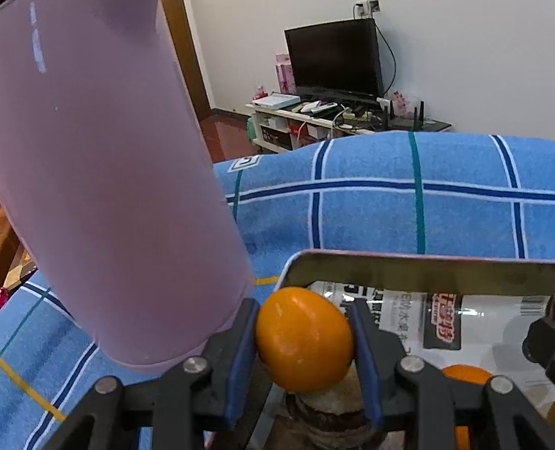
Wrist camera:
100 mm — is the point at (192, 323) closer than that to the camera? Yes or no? No.
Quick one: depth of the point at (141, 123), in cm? 11.7 cm.
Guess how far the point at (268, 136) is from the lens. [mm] 2275 mm.
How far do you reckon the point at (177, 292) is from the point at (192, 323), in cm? 2.3 cm.
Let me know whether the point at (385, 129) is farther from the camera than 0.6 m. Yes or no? Yes.
